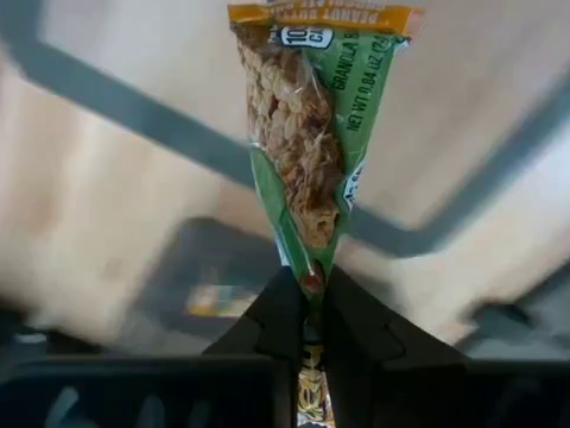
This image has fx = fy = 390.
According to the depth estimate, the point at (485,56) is 197 mm from the camera.
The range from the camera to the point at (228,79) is 208 mm.
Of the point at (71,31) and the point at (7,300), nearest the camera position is the point at (71,31).
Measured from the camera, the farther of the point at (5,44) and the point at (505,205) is the point at (505,205).
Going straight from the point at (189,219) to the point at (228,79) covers 101 mm.
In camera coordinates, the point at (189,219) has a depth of 264 mm.
